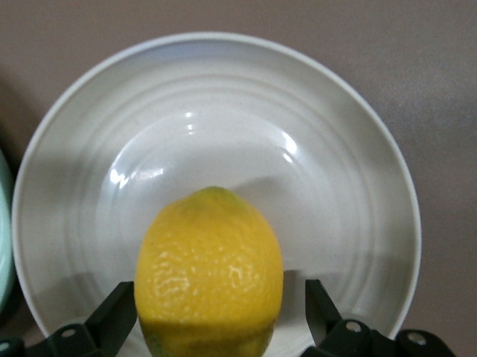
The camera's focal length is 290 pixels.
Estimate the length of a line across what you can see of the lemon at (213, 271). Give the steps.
Physical span ≈ 5.6 cm
Edges: (136, 271), (282, 271)
Apparent span = 282 - 136 = 146 px
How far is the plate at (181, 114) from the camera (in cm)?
13.4
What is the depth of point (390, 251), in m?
0.138
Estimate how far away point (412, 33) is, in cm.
14.1
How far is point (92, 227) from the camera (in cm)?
15.8
